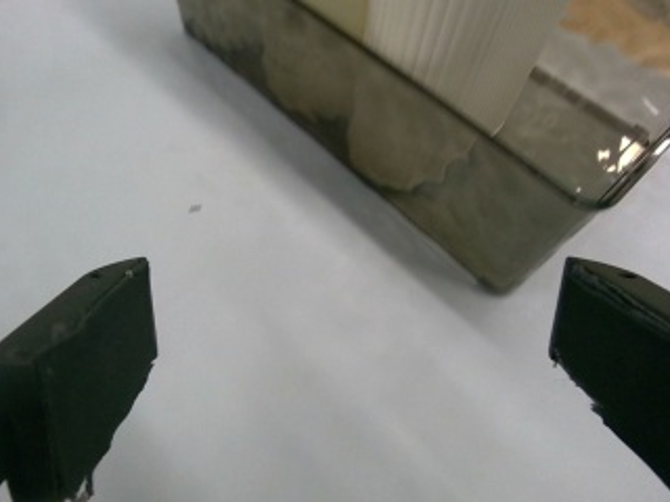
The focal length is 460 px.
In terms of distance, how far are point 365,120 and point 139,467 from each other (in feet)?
0.56

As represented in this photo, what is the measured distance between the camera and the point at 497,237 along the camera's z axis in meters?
0.18

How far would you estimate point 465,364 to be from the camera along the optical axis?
0.648 feet

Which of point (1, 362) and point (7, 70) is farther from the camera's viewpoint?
point (7, 70)

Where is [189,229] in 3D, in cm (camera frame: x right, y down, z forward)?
(-7.1, -1.1, 22.0)

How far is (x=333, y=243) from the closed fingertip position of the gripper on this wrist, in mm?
109

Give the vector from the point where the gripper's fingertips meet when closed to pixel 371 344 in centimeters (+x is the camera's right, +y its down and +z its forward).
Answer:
(1.2, 3.4, 8.6)

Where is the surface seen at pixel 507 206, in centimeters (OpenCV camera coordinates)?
(6.3, -1.6, 16.9)

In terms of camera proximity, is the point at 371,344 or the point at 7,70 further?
the point at 7,70

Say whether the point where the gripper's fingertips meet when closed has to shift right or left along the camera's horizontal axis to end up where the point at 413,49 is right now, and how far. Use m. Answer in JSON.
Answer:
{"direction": "right", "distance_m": 0.025}

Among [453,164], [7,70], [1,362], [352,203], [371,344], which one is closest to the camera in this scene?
[1,362]

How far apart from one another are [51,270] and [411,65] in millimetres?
182

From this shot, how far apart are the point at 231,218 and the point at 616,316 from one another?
0.18 m

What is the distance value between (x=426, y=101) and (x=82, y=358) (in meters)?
0.14

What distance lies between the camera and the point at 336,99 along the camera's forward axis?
208 millimetres

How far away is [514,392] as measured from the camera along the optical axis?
19.4 centimetres

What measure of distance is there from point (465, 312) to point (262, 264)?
0.314 feet

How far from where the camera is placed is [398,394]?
0.19 m

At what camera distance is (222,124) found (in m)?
0.25

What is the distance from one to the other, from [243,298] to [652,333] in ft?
0.53

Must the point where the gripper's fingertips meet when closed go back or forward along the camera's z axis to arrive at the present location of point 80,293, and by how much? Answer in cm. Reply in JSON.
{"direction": "back", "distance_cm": 3.9}

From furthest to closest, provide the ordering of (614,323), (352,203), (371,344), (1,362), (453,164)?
(352,203) → (371,344) → (453,164) → (614,323) → (1,362)

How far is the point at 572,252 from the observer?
8.97 inches

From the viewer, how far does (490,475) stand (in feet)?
0.58

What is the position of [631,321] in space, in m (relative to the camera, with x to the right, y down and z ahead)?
(0.048, 0.011, 0.076)

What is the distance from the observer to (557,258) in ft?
0.74

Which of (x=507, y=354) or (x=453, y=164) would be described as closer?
(x=453, y=164)
